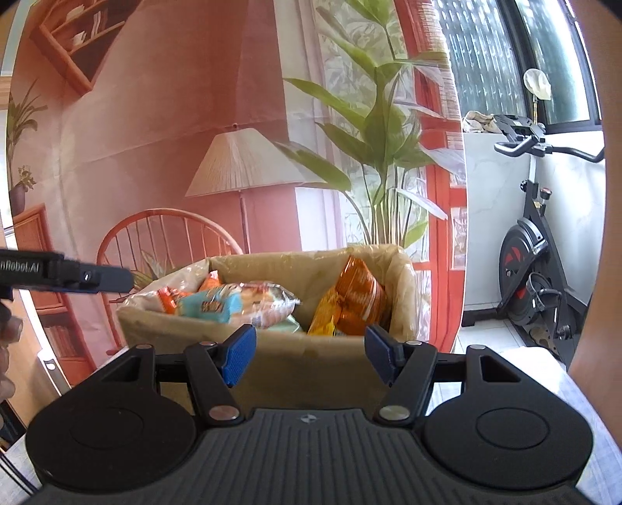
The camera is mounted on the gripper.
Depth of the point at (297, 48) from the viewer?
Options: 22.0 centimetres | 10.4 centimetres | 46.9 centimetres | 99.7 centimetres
46.9 centimetres
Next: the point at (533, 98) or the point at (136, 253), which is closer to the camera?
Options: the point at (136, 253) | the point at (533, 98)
the point at (136, 253)
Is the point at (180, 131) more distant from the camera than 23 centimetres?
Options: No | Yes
Yes
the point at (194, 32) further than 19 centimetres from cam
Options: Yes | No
Yes
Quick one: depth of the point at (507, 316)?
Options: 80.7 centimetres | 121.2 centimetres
121.2 centimetres
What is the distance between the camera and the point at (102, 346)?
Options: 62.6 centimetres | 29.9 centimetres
62.6 centimetres
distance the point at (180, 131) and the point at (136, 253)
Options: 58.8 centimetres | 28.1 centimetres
28.1 centimetres
